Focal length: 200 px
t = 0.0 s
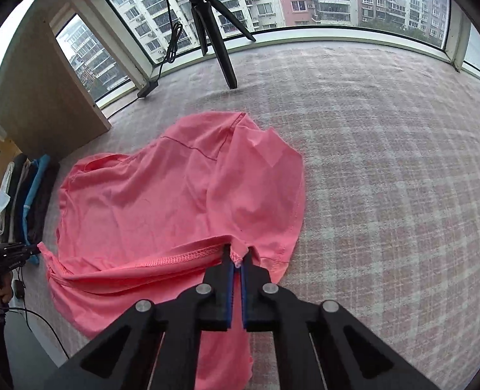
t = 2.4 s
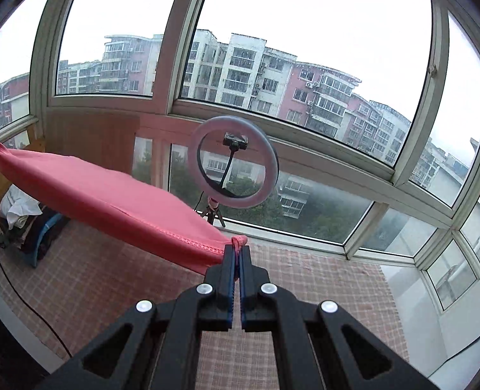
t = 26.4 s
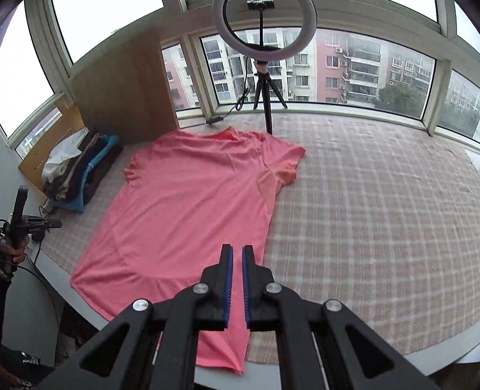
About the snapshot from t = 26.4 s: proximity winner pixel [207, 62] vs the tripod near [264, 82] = The tripod near [264, 82].
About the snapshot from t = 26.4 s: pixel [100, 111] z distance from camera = 61.6 centimeters.
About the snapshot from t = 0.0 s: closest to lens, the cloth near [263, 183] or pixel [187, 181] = The cloth near [263, 183].
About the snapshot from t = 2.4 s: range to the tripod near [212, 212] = 62.7 centimeters.
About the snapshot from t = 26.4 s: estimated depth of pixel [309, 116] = 59.3 centimeters.
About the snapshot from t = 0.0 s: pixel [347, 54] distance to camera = 26.2 centimeters.
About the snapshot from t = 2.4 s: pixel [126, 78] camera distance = 50.5 centimeters.
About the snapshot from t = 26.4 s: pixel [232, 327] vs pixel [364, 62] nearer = Pixel [232, 327].
